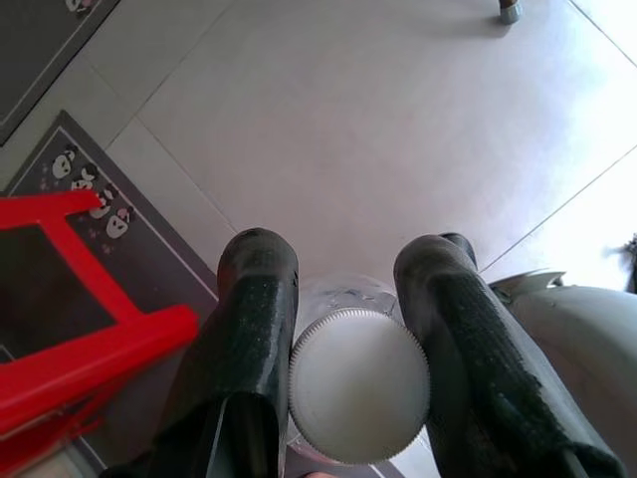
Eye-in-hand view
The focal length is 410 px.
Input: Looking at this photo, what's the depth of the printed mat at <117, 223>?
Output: 725 mm
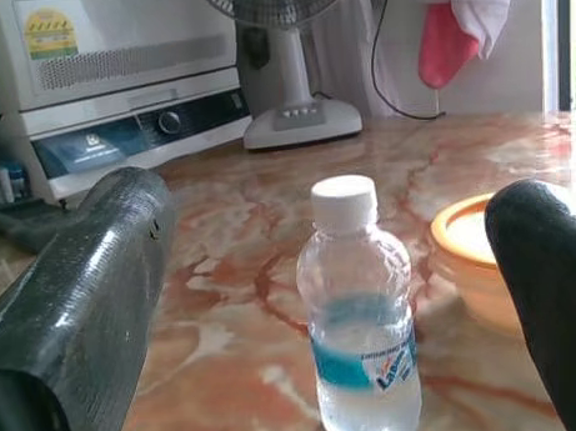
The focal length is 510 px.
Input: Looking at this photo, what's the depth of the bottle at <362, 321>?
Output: 231 mm
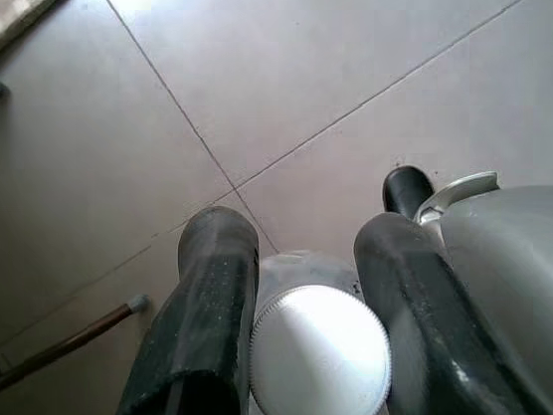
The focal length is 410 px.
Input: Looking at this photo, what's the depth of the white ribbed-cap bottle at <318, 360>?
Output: 72 mm
